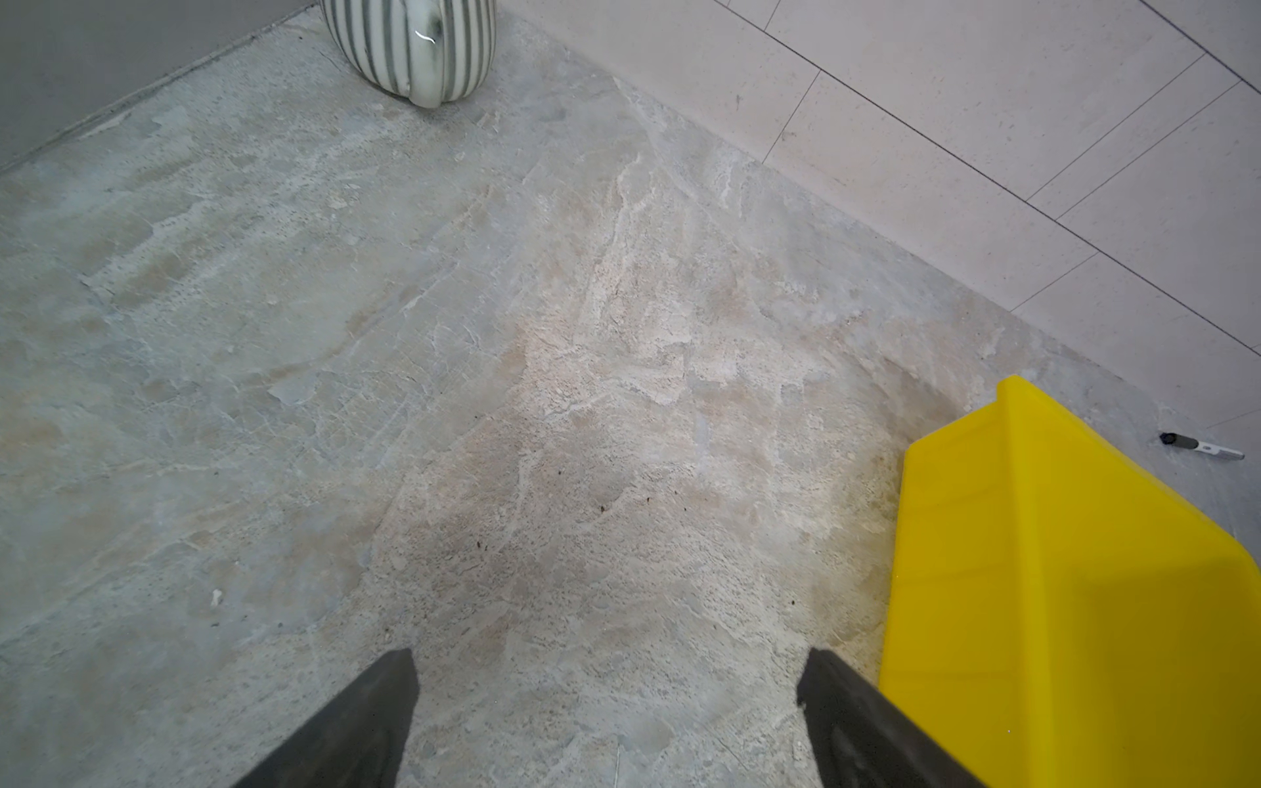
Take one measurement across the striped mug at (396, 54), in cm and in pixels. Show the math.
Physical size ≈ 8.5 cm
Edge pixels: (344, 54), (493, 54)
Size in pixels = 493 − 344 = 149 px
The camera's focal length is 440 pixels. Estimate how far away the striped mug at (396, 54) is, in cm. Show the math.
Depth = focal length × physical size ÷ size in pixels = 440 × 8.5 ÷ 149 = 25.1 cm
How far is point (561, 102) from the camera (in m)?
0.35
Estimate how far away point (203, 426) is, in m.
0.17
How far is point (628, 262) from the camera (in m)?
0.29
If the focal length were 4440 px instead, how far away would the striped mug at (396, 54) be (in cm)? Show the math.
Depth = focal length × physical size ÷ size in pixels = 4440 × 8.5 ÷ 149 = 253.3 cm
